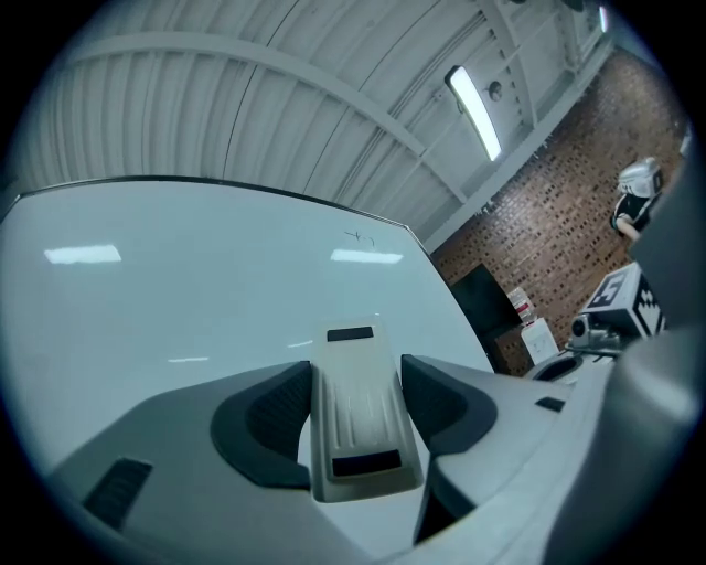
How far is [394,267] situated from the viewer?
297mm

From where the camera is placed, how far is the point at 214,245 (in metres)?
0.139

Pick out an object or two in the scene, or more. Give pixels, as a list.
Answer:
- strip light [474, 112]

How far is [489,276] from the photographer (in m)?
1.208

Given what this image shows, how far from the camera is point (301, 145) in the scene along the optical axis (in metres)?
0.984

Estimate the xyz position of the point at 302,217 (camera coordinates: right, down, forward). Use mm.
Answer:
(-77, -98, 239)

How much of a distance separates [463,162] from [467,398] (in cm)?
237.1

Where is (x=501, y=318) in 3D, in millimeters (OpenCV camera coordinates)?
(1223, 299, 1094)

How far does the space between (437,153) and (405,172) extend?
0.387 meters

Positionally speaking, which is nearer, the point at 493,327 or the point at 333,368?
the point at 333,368

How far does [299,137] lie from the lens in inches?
36.70

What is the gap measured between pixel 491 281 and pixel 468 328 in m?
1.260

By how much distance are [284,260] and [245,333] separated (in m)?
0.090

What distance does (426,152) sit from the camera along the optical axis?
3.816 feet

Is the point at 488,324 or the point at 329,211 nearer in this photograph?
the point at 329,211

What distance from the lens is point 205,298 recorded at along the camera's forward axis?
4.36 inches

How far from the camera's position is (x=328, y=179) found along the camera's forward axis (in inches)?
51.20
